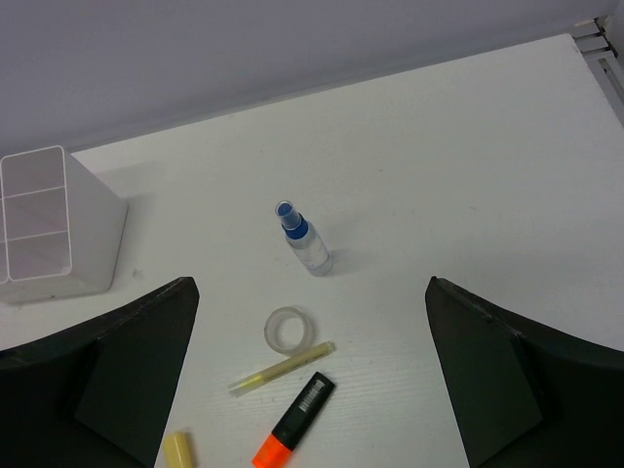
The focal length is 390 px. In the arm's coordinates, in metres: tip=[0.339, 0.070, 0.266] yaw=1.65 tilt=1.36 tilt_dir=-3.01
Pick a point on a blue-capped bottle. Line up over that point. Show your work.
Blue-capped bottle: at (304, 241)
Going straight down, the gripper lands at: (383, 378)
Gap right in the picture ≈ -0.056 m
Gap up in the picture ≈ 0.117 m
Picture right, in the arm's axes = (cos(yaw), sin(yaw)) = (cos(1.65), sin(1.65)) = (-0.079, 0.997)
Picture up, in the arm's axes = (-sin(yaw), cos(yaw)) = (-0.997, -0.079)
Move = gap right × picture right + gap up × picture up = -0.056 × (-0.079, 0.997) + 0.117 × (-0.997, -0.079) = (-0.112, -0.065) m
Goal = tip + move = (0.339, 0.070) + (-0.112, -0.065) = (0.227, 0.005) m
Length of the move = √((-0.112)² + (-0.065)²) = 0.129 m
Lined up before the move (within 0.02 m)? 0.129 ≥ 0.02, so no
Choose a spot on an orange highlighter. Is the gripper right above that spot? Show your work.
Orange highlighter: at (285, 438)
Going straight down, the gripper lands at: (383, 378)
Gap right in the picture ≈ -0.094 m
Gap up in the picture ≈ -0.053 m
Picture right, in the arm's axes = (cos(yaw), sin(yaw)) = (cos(1.65), sin(1.65)) = (-0.079, 0.997)
Picture up, in the arm's axes = (-sin(yaw), cos(yaw)) = (-0.997, -0.079)
Move = gap right × picture right + gap up × picture up = -0.094 × (-0.079, 0.997) + (-0.053) × (-0.997, -0.079) = (0.060, -0.090) m
Goal = tip + move = (0.339, 0.070) + (0.060, -0.090) = (0.399, -0.020) m
Length of the move = √(0.060² + (-0.090)²) = 0.108 m
Lined up (within 0.02 m)? 0.108 ≥ 0.02, so no
